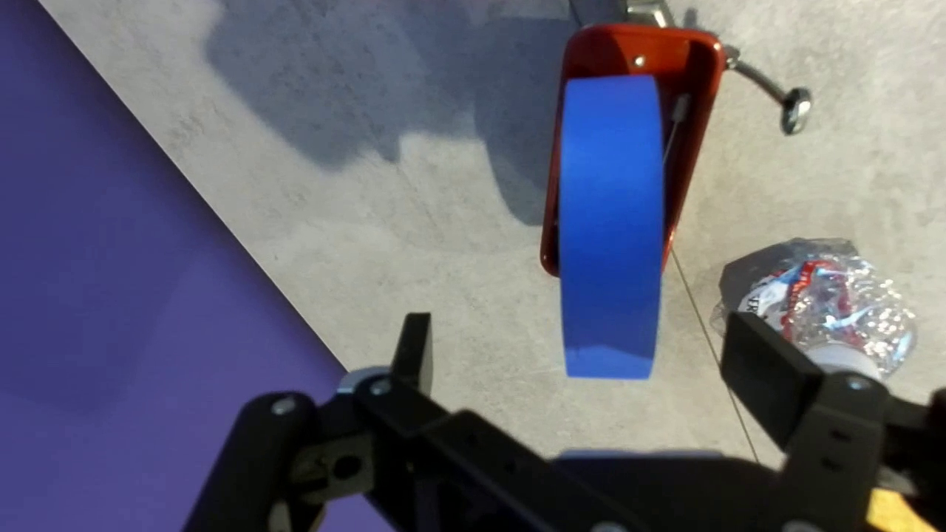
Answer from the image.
The camera sees the blue masking tape at a depth of thirteen centimetres.
The estimate for the length of the blue masking tape is eight centimetres.
